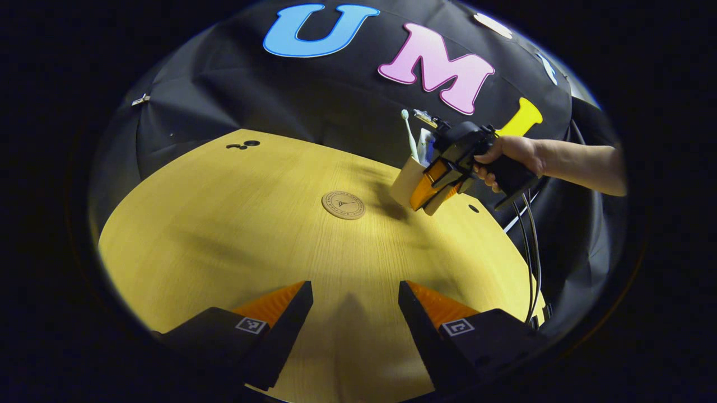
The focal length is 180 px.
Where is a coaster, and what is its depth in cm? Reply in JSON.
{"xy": [343, 205], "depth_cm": 35.6}
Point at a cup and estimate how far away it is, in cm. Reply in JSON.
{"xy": [408, 180], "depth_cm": 34.3}
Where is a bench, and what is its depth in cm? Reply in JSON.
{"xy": [235, 235], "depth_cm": 20.6}
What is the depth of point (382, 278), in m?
0.237
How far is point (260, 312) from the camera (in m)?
0.084
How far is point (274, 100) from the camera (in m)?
0.438
